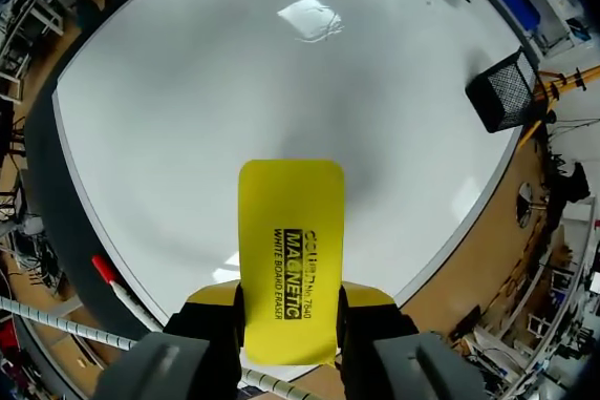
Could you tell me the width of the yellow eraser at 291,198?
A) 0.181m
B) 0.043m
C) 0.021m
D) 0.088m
B) 0.043m
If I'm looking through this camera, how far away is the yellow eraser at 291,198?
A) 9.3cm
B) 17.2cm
A) 9.3cm
